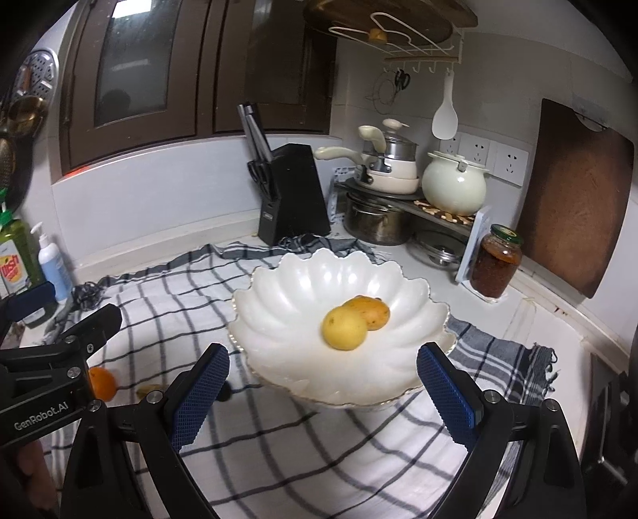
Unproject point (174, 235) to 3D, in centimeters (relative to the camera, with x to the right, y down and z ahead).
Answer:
(-34.2, -9.0, 49.1)

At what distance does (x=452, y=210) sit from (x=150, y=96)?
2.458ft

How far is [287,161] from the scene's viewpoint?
46.7cm

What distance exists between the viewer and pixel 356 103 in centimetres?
59.9

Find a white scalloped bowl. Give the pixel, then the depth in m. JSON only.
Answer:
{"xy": [287, 288], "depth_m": 0.387}

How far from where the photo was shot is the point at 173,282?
41.5cm

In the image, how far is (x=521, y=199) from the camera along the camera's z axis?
1.423 feet

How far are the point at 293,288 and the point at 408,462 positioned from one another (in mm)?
298

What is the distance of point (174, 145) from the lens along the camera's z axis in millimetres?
422

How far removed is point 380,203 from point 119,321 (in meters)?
0.566

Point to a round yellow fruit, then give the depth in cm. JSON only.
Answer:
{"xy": [343, 327], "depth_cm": 30.1}

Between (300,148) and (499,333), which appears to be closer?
(499,333)

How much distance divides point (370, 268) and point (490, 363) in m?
0.259

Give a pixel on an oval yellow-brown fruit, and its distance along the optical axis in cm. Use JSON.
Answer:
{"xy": [373, 311], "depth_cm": 33.5}

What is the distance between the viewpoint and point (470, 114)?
0.455m

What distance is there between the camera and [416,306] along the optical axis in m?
0.355

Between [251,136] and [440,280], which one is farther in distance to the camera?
[440,280]

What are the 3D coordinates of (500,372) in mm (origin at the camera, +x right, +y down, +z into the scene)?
(272, 149, 282)

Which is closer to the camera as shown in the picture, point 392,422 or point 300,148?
point 392,422

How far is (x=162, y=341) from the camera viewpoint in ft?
0.985
